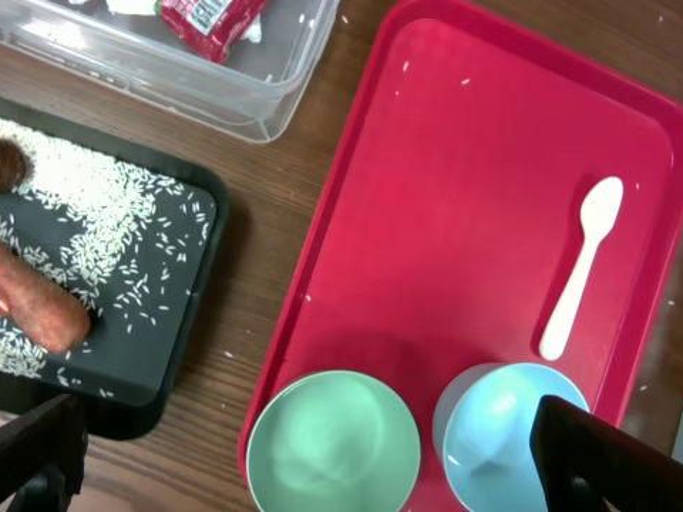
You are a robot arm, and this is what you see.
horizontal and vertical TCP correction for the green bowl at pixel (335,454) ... 1.7 cm right, 21.8 cm down
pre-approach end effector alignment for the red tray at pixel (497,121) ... 15.0 cm right, 0.7 cm up
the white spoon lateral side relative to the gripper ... right
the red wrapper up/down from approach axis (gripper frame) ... 7.8 cm up
